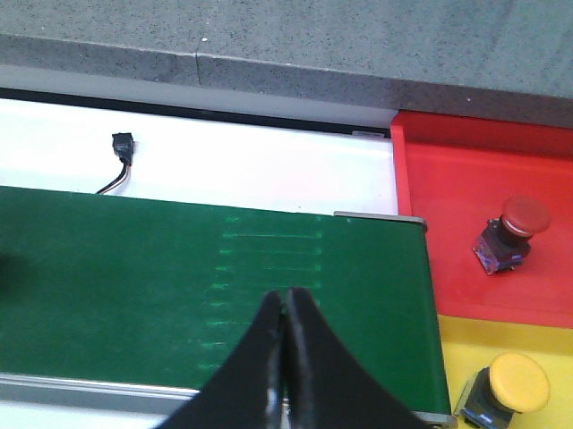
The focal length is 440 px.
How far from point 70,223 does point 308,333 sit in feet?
1.033

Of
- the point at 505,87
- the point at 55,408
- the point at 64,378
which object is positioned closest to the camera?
the point at 64,378

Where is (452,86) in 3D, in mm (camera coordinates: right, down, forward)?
(170, -119, 446)

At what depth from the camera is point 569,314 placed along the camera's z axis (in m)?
0.399

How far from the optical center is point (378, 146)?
1.707 feet

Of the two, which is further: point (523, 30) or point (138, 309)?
point (523, 30)

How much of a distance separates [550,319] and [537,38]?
1.063 ft

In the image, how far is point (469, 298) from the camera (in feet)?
1.327

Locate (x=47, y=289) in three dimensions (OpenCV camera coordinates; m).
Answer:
(-0.168, 0.061, 0.317)

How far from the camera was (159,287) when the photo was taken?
0.323 m

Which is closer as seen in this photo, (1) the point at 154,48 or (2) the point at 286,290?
(2) the point at 286,290

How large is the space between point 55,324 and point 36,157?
251 mm

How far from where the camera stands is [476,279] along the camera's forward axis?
417mm

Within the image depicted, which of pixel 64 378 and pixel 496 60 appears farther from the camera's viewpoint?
pixel 496 60

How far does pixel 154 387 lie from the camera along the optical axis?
0.925 feet

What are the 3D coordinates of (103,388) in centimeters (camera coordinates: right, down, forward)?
(-11.5, 11.8, 28.4)

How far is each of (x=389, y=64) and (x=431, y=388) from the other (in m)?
0.315

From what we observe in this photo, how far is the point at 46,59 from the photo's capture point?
0.475m

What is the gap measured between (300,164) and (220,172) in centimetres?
9.0

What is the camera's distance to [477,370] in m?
0.365

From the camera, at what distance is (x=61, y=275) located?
32.4 cm

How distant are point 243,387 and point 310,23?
0.488 m

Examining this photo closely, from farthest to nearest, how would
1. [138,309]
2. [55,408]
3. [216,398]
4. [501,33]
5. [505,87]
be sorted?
[501,33] → [505,87] → [55,408] → [138,309] → [216,398]
